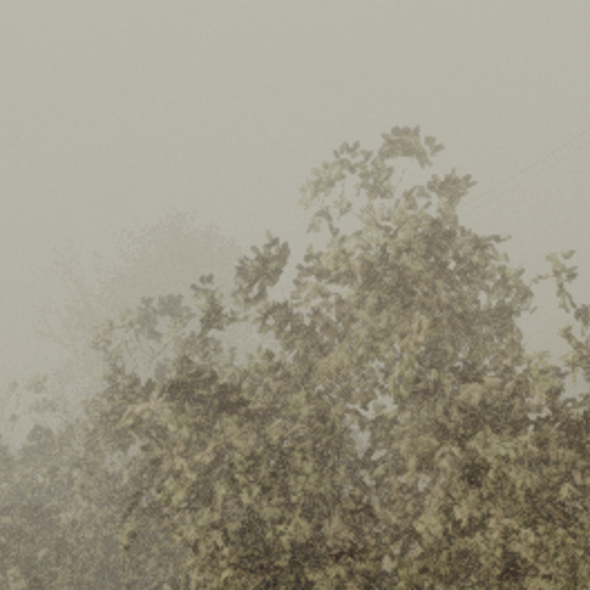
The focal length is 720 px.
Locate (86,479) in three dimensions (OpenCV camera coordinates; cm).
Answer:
(-384, 344, 1353)

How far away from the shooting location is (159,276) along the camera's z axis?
33.7 meters

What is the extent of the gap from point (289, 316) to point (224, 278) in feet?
84.1

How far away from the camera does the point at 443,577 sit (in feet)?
28.0

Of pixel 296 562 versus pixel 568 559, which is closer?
pixel 568 559

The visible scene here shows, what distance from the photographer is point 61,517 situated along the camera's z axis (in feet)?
47.7

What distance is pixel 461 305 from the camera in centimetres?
941

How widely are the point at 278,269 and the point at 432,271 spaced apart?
2.00m

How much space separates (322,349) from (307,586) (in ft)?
9.74

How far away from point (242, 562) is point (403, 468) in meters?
2.72

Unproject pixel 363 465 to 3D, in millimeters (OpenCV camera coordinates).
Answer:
(994, 2459, 10200)

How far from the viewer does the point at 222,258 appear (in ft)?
110

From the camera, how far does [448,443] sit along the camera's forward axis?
8125 mm

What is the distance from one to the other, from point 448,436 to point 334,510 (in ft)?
6.15

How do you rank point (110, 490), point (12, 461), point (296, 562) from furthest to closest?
point (12, 461)
point (110, 490)
point (296, 562)

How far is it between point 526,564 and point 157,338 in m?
8.51

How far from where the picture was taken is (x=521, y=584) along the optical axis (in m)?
7.50

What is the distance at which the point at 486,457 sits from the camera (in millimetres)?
7254

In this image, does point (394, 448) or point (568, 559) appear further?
point (394, 448)

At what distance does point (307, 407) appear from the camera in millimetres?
8604

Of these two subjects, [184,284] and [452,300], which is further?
[184,284]

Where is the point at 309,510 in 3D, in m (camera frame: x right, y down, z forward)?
(0.21, 2.90, 9.58)

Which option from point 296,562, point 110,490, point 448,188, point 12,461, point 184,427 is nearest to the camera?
point 296,562
